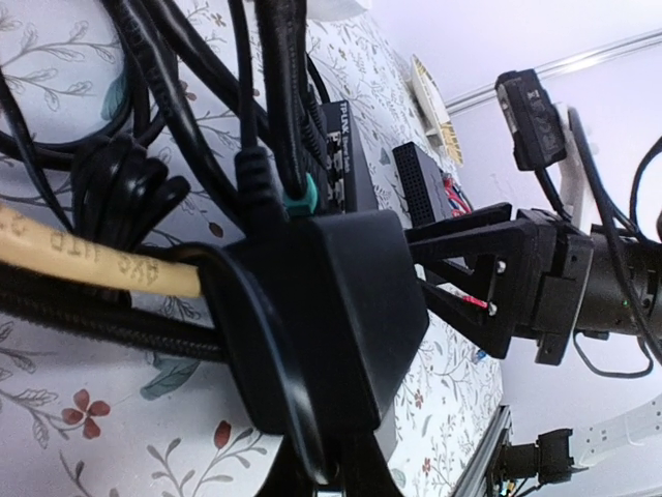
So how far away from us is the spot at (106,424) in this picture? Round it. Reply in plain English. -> Measured from the camera, the spot at (106,424) is 0.08 m away.
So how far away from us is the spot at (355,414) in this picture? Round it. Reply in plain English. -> Measured from the camera, the spot at (355,414) is 0.07 m away.
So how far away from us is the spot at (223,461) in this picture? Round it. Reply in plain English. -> Measured from the camera, the spot at (223,461) is 0.11 m away.
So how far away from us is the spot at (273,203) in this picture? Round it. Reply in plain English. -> Measured from the camera, the spot at (273,203) is 0.07 m away.
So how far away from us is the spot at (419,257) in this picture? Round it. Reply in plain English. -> Measured from the camera, the spot at (419,257) is 0.17 m away.
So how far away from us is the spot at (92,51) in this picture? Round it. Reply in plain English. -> Measured from the camera, the spot at (92,51) is 0.11 m away.
